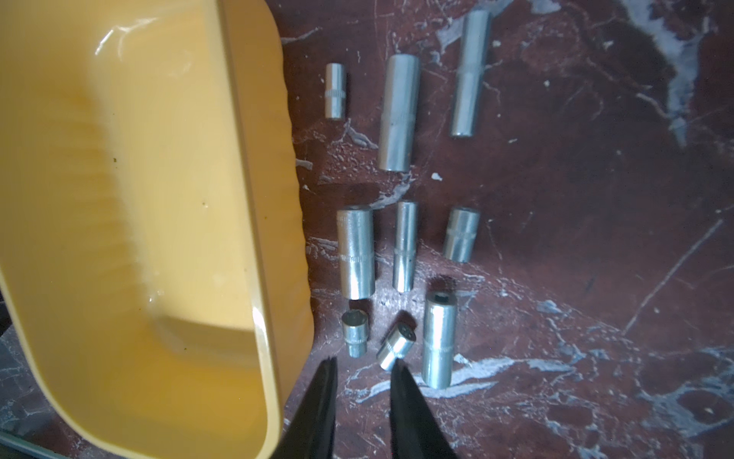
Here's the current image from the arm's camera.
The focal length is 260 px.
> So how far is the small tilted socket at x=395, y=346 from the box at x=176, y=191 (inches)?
6.8 in or so.
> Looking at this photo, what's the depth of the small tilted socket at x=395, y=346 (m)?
The depth is 0.150 m.
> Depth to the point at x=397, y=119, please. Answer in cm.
12.2 cm, roughly.
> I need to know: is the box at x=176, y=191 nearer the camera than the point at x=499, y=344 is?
no
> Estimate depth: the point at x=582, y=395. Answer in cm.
Roughly 14.1 cm from the viewpoint.
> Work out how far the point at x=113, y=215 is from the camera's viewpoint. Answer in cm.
The depth is 18.8 cm.
